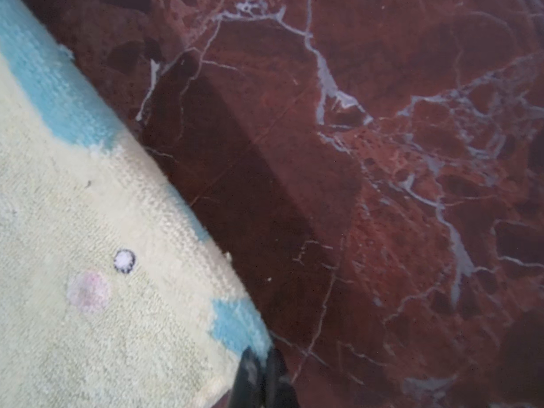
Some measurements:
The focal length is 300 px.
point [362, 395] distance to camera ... 12.5 centimetres
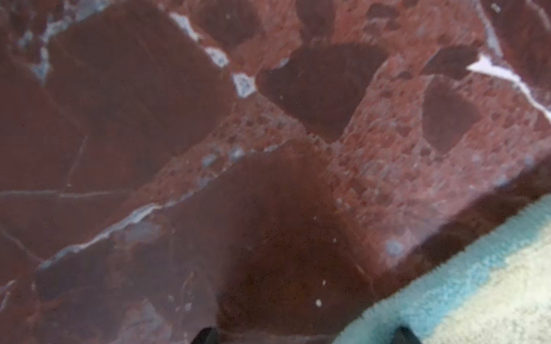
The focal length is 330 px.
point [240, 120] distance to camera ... 8.9 centimetres
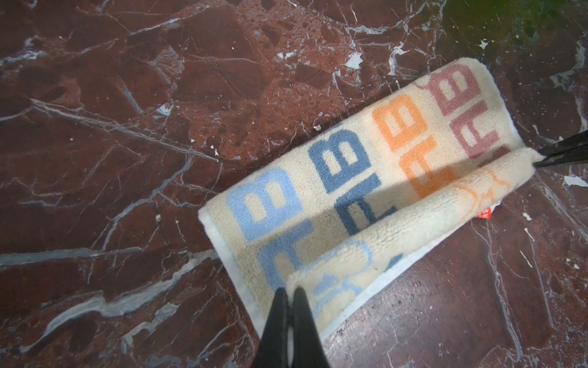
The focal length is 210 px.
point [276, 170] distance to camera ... 14.1 centimetres
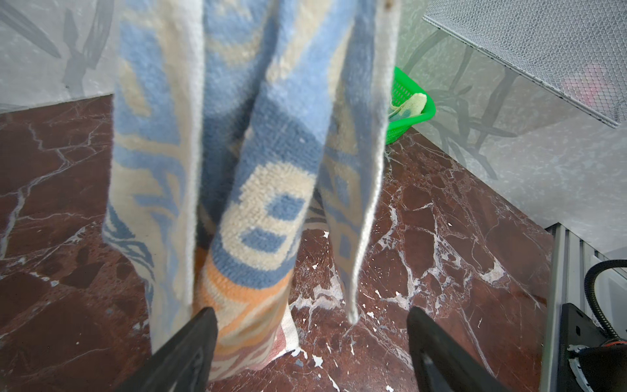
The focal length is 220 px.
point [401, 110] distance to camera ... 45.3 centimetres
